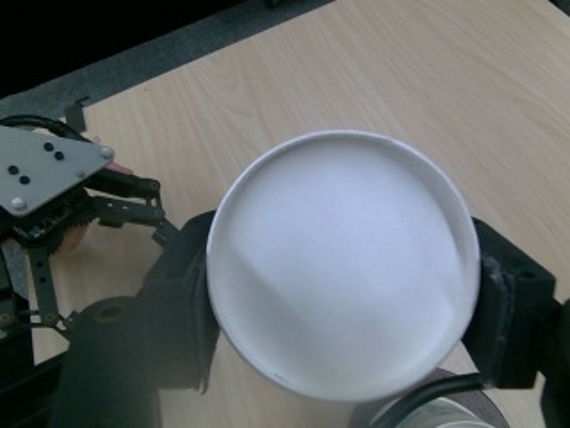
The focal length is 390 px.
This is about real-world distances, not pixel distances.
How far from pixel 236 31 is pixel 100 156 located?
1.22m

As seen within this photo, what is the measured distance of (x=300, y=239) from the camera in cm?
7.8

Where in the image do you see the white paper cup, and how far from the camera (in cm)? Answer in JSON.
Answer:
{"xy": [341, 263], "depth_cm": 7.7}

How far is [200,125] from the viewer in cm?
40.9

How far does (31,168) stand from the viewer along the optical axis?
209mm

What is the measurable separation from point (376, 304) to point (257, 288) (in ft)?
0.08

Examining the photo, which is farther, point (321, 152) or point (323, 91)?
point (323, 91)

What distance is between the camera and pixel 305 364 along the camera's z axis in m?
0.07

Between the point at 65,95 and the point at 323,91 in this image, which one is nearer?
the point at 323,91

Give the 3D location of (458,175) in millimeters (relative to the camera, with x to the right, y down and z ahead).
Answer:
(152, -34, 333)

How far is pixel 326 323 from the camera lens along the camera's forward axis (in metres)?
0.08

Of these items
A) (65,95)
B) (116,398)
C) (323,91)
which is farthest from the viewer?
(65,95)

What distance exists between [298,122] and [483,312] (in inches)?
13.18

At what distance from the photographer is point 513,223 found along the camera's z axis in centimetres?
30.6

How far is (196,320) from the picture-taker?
71 millimetres

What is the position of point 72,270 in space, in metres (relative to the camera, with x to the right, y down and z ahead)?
(-0.193, 0.051, 0.357)

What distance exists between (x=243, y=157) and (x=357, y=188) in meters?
0.31

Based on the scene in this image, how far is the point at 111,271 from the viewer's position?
0.35m
